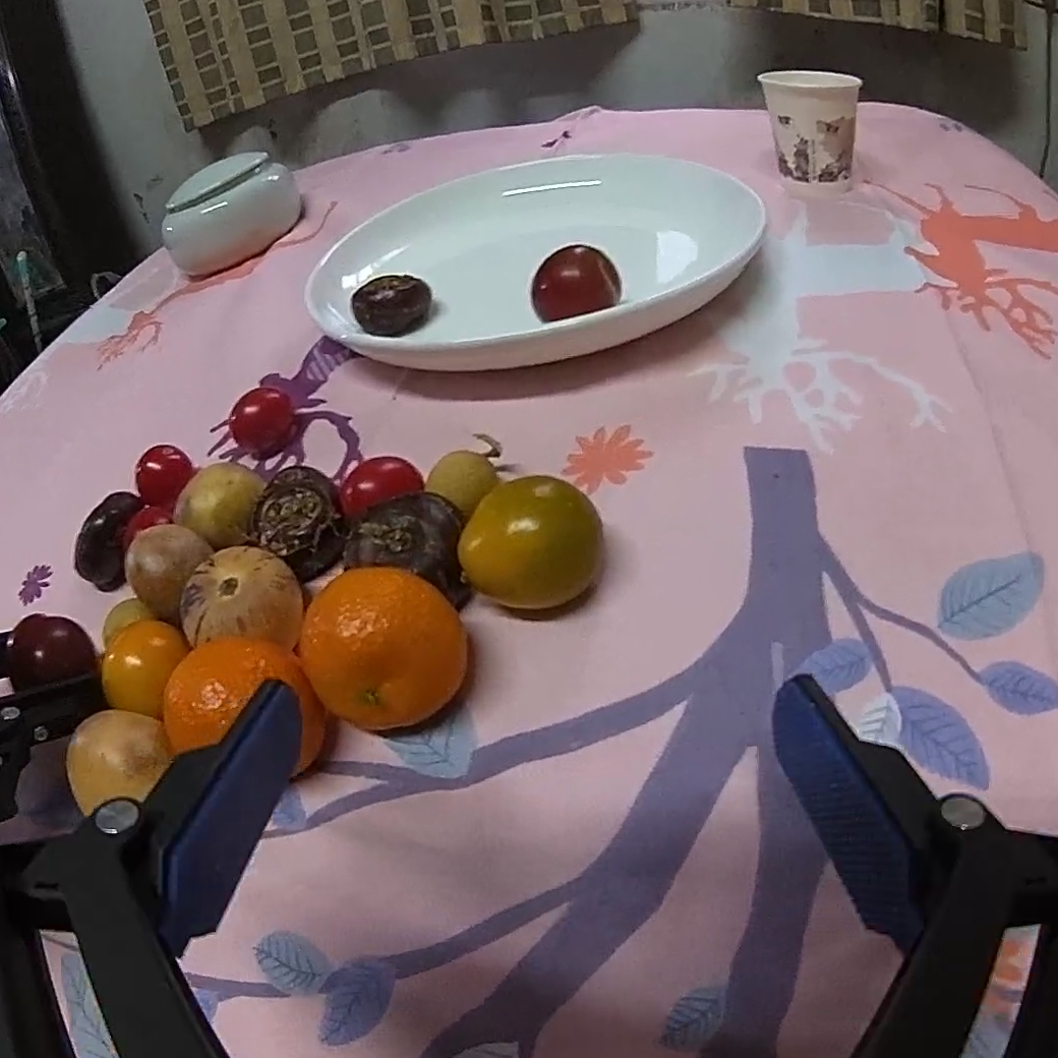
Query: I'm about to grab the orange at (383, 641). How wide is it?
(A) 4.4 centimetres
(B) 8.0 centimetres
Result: (A)
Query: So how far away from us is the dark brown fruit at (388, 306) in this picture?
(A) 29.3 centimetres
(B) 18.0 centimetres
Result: (A)
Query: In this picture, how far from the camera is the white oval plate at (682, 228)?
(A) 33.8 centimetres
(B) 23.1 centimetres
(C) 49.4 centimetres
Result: (A)
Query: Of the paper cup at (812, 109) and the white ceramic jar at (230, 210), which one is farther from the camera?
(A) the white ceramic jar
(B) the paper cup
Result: (A)
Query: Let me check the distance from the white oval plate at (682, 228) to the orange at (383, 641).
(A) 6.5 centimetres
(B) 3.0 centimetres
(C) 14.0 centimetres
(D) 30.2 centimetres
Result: (D)
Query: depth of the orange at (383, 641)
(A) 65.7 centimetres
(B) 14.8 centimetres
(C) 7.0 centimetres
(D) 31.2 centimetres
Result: (B)
